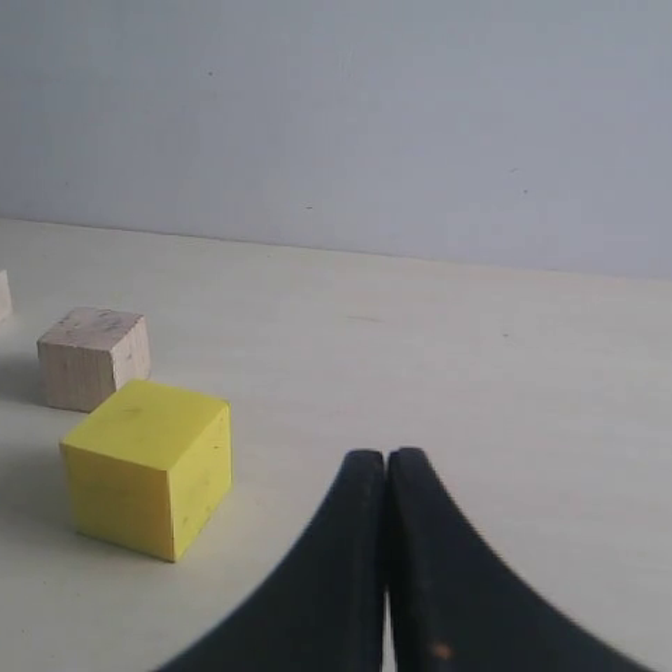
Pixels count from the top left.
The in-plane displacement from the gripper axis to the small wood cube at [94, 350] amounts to 7in to the left and 4in down.
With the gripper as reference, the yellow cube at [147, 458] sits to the left.
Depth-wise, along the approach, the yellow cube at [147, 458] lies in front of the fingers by 7in.
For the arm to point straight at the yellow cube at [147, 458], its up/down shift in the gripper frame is 4in down.
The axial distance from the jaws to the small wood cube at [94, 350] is 12in.
